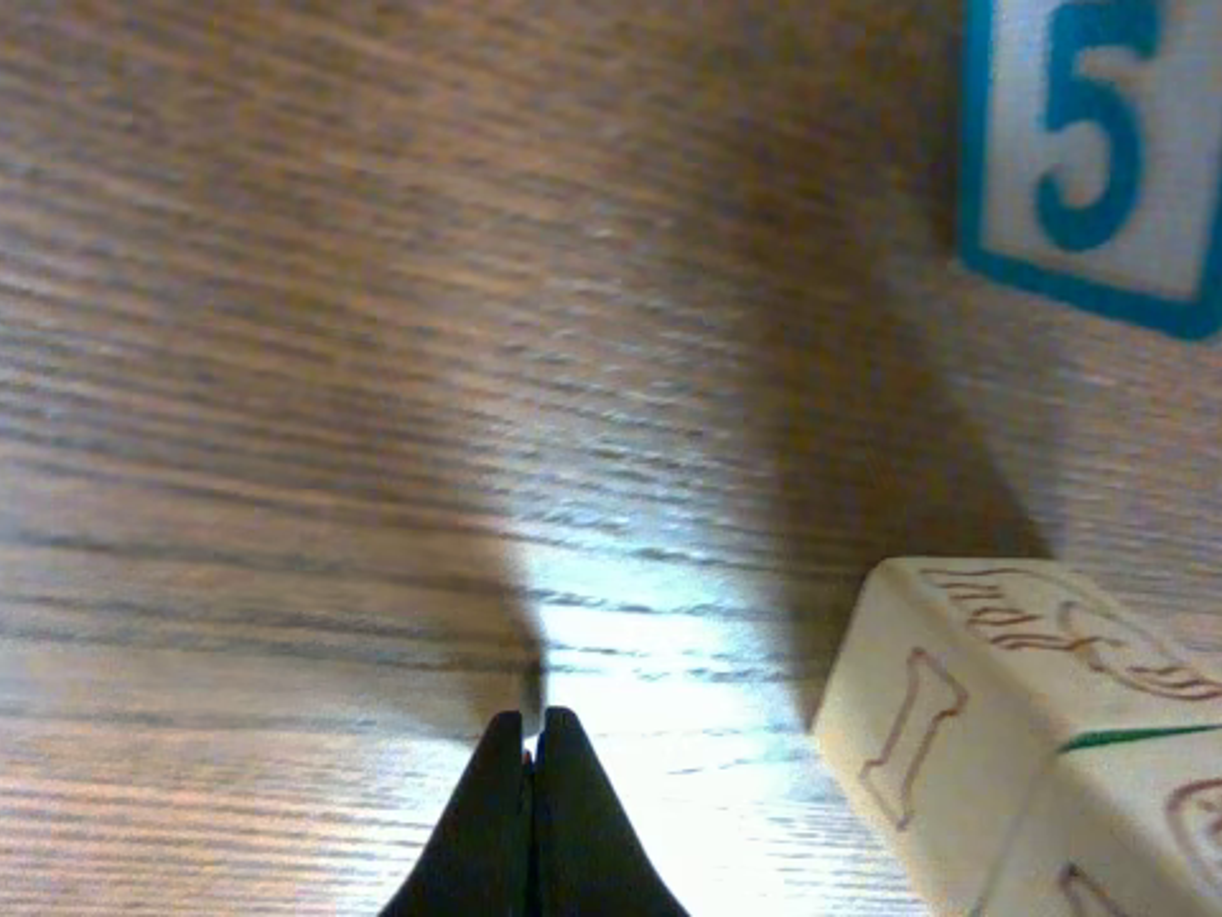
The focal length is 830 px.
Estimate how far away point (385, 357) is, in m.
0.077
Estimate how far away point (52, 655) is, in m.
0.082
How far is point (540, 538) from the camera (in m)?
0.089
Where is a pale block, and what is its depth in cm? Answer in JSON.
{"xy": [1001, 666], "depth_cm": 8.3}
